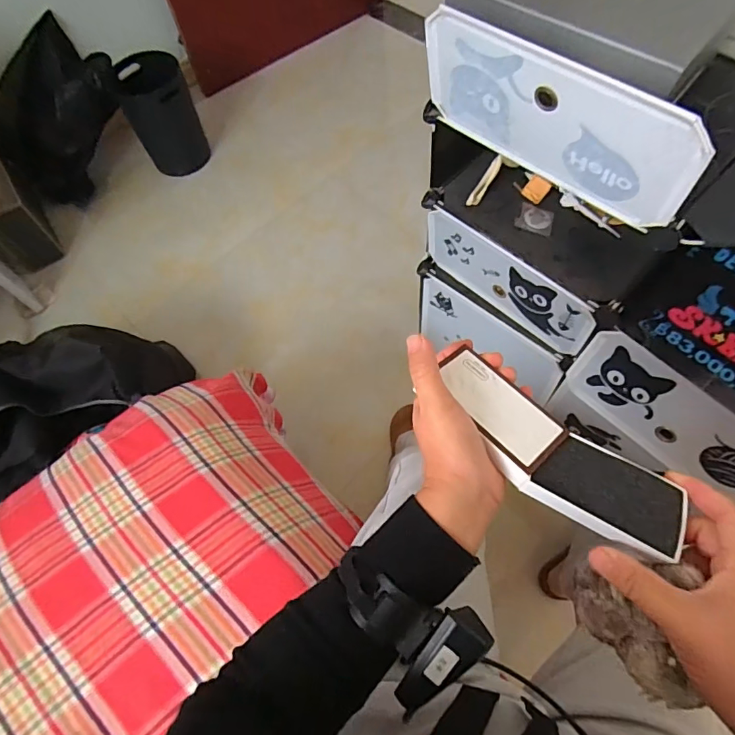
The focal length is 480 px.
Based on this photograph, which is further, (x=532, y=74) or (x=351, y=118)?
(x=351, y=118)

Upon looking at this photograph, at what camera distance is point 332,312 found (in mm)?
1429

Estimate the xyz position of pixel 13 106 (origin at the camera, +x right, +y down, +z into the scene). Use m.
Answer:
(-1.137, -0.838, 1.526)

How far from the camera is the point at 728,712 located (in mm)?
264

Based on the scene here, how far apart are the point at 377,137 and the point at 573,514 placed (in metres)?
1.829

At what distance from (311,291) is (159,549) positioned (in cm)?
100.5

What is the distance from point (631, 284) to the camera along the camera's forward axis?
720 mm

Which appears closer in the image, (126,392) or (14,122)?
(126,392)

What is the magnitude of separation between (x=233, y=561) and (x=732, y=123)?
0.905m

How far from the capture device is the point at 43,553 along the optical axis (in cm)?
60.0

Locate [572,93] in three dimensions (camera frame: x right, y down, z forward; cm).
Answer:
(21.4, -28.6, 49.6)

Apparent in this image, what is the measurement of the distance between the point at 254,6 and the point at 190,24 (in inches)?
9.81

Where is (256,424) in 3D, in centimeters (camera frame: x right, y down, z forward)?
(-17.8, 9.1, 75.9)

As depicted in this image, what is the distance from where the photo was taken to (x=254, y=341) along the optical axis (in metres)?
1.383

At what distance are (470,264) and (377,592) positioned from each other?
2.303ft

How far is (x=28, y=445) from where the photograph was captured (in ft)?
3.111

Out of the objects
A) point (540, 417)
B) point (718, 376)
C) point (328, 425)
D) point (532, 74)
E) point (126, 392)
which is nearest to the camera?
point (540, 417)

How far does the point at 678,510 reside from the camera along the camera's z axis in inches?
13.18

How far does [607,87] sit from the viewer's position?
1.498ft

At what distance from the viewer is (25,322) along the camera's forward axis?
144.2cm

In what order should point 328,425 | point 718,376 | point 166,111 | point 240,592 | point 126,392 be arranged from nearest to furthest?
point 240,592 < point 718,376 < point 126,392 < point 328,425 < point 166,111

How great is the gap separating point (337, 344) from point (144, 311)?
2.183 ft
